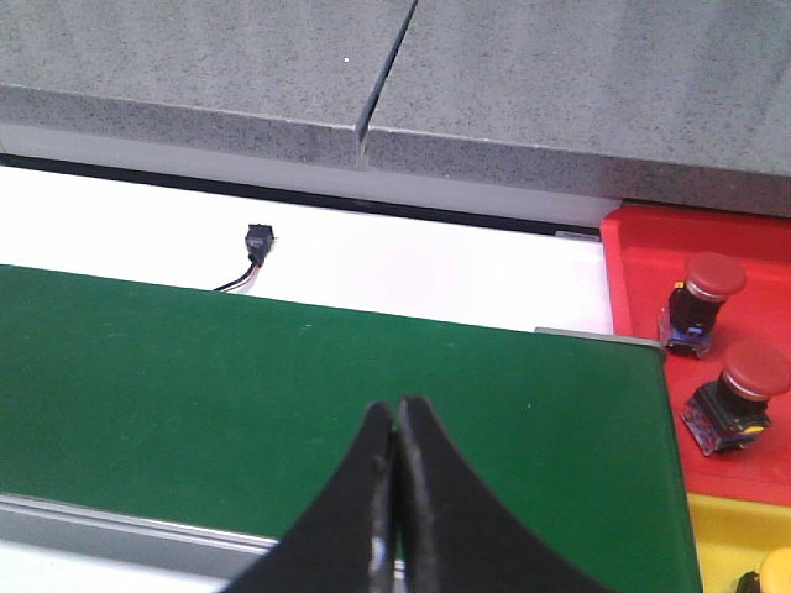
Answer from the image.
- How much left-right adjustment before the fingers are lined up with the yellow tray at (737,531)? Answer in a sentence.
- The TCP must translate sideways to align with the yellow tray at (737,531), by 0.194 metres right.
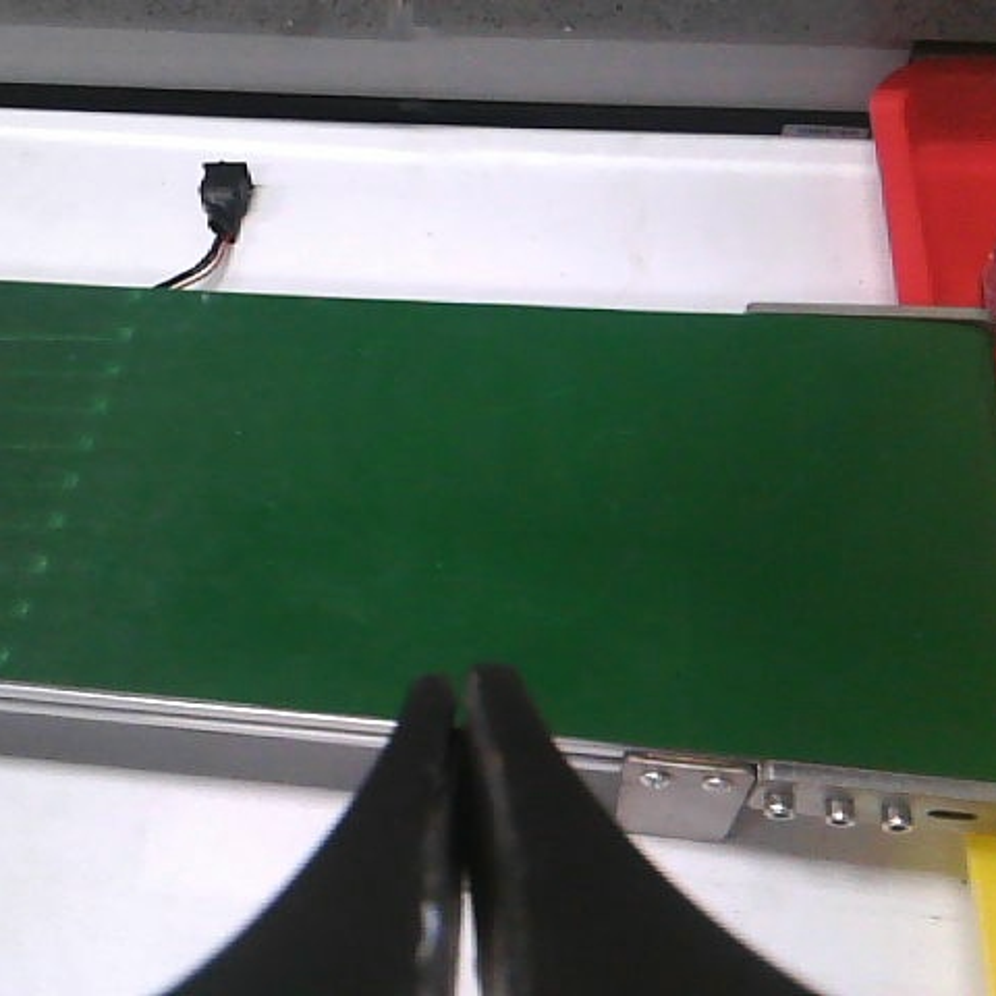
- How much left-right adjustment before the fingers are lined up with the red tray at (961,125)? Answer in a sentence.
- The TCP must translate sideways to align with the red tray at (961,125), by 0.220 metres right.
